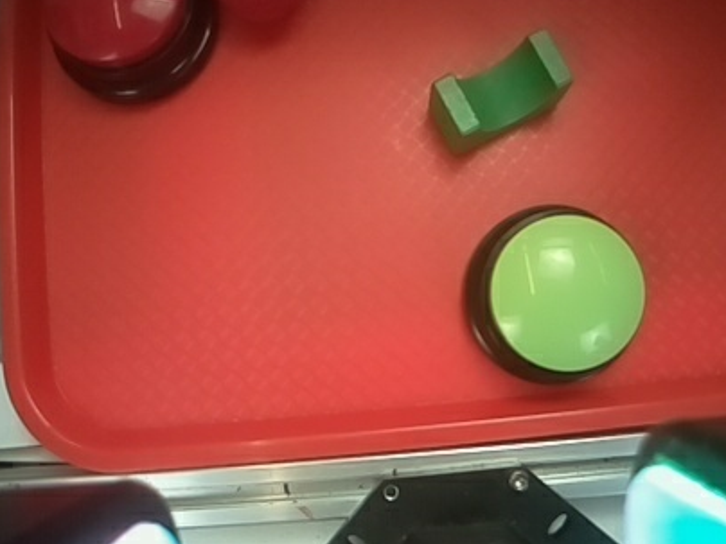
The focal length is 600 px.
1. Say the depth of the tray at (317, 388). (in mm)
293
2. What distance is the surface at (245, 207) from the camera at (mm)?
309
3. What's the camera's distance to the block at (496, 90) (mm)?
294
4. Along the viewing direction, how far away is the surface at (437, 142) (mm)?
307
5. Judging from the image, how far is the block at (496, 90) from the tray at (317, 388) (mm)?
173
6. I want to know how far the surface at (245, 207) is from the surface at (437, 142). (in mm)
104
